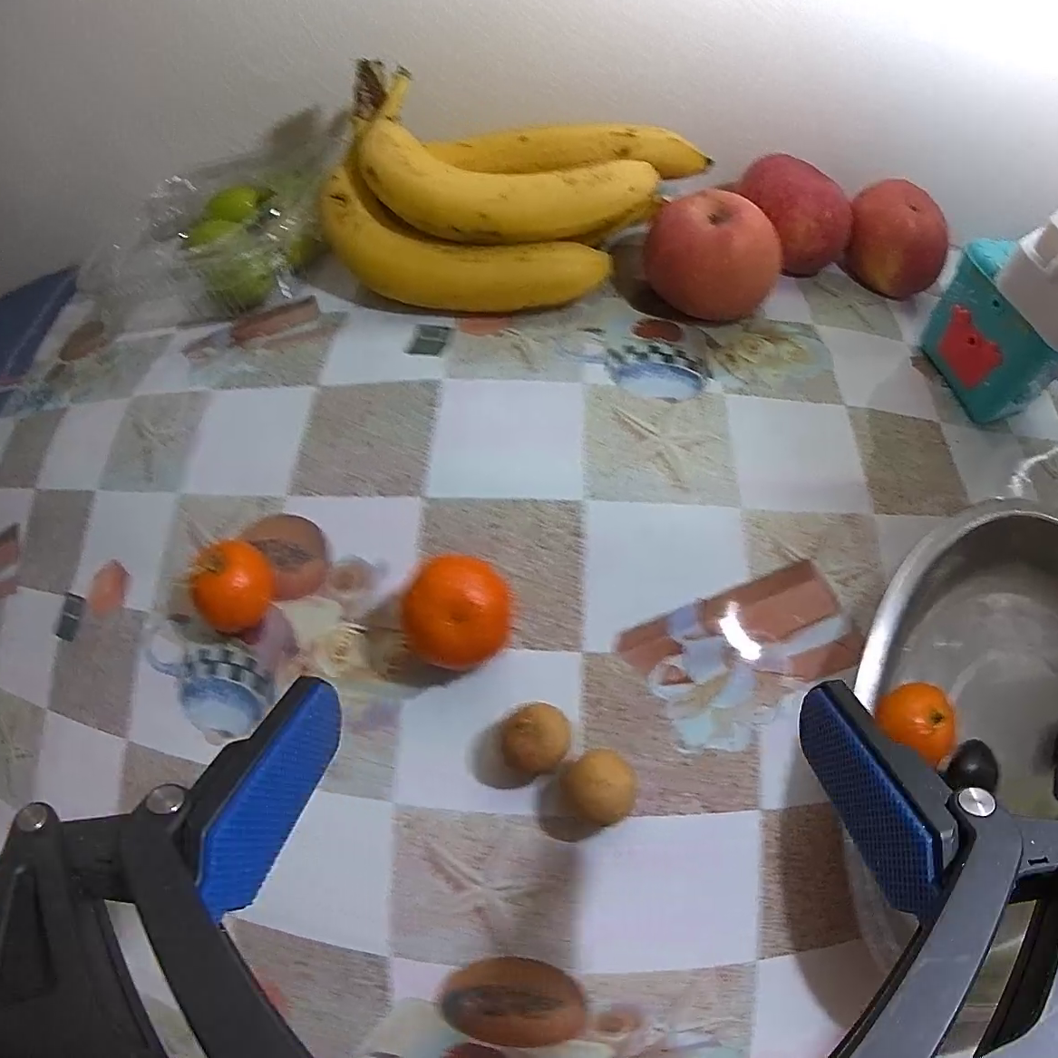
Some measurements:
Q1. I need the width of the orange at (457, 601). I need it in centimeters.
A1. 3.6

Q2. Looking at this photo, is the dark round fruit at (971, 769) or the steel bowl farther from where the picture was taken?
A2. steel bowl

